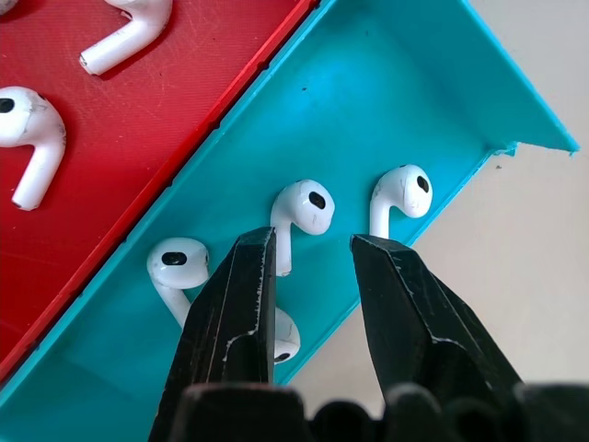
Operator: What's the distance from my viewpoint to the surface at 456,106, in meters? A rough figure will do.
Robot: Looks like 0.13 meters.
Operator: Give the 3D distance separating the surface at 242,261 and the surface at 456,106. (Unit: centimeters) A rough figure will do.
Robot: Best guess: 10 centimeters.
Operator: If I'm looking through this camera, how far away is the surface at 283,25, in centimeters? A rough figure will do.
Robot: 10 centimeters from the camera.
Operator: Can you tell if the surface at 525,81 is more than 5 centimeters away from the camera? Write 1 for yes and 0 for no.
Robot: 1
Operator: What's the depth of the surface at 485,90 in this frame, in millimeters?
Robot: I'd say 111 millimeters.
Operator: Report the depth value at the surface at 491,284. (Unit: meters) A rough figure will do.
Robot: I'd estimate 0.14 meters.
